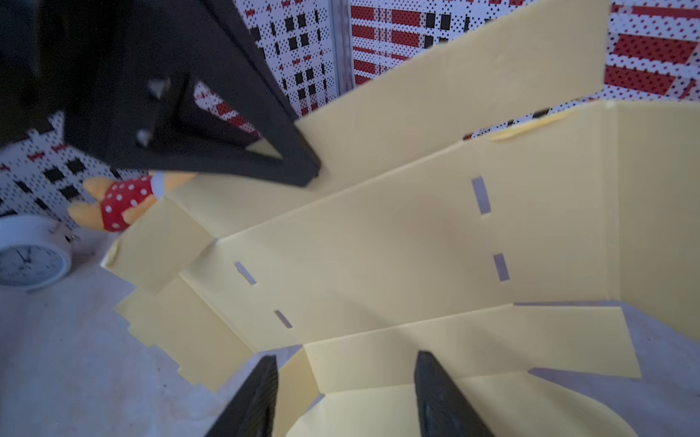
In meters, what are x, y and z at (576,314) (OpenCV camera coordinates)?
(0.120, 0.048, 0.155)

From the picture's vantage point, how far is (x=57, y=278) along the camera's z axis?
1.206 feet

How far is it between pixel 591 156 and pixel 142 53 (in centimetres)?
16.3

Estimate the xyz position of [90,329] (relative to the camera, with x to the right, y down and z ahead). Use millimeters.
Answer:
(-301, 121, 318)

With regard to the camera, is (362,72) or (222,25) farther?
(362,72)

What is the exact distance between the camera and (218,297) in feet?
0.649

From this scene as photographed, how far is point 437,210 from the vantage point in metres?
0.139

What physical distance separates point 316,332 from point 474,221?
12.9 centimetres

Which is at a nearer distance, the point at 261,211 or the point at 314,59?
the point at 261,211

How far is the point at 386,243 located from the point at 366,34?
2.037 ft

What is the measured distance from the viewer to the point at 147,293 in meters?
0.175

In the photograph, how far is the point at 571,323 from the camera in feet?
0.517

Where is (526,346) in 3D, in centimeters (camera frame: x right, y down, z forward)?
(10.4, 7.0, 17.0)

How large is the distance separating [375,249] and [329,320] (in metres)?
0.068

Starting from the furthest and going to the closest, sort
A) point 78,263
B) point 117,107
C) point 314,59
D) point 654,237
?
point 314,59
point 78,263
point 654,237
point 117,107

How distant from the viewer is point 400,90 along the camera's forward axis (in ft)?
0.358

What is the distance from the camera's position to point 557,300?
0.156m

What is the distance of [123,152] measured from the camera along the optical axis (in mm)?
102

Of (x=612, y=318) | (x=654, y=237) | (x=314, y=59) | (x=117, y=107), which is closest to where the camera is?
(x=117, y=107)

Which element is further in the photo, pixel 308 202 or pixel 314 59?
pixel 314 59

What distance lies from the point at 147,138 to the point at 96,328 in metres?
0.341

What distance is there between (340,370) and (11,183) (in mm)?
573

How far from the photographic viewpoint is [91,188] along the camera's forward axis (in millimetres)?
400
